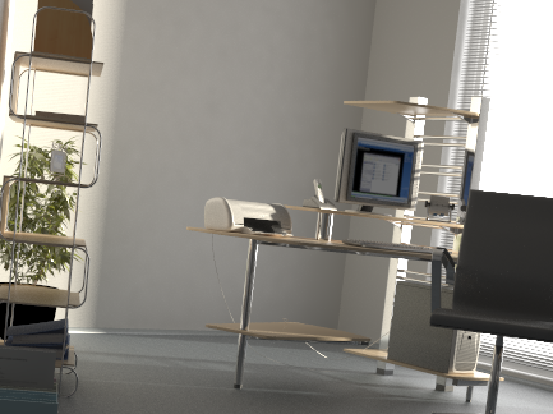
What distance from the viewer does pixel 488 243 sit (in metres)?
4.87

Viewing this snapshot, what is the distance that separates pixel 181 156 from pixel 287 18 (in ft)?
3.96

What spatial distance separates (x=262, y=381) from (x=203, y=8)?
2600mm

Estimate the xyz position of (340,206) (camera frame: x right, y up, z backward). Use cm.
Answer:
(44, 0, -792)

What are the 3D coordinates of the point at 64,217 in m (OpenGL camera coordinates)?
(-1.12, -0.06, -6.00)

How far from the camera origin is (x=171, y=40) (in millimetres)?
7001

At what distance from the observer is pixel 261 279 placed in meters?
7.54

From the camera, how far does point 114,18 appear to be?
675 centimetres

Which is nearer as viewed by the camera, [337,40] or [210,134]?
[210,134]

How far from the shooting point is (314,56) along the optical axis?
769 centimetres

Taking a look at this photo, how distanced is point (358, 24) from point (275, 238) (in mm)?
3062

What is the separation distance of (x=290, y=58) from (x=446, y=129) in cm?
113

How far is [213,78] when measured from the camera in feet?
23.6

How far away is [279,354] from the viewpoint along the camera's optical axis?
6.74 metres

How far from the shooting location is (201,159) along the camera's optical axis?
283 inches

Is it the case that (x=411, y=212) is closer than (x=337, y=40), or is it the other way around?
(x=411, y=212)

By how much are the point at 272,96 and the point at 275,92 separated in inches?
1.3

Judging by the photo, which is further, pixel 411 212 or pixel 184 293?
pixel 184 293

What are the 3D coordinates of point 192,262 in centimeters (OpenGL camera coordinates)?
(-54, -35, -719)

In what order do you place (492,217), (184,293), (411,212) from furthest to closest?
(184,293) → (411,212) → (492,217)

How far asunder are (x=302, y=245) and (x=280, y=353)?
1581 mm

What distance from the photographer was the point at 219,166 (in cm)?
728

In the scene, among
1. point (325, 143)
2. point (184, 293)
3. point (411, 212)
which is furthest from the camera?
point (325, 143)
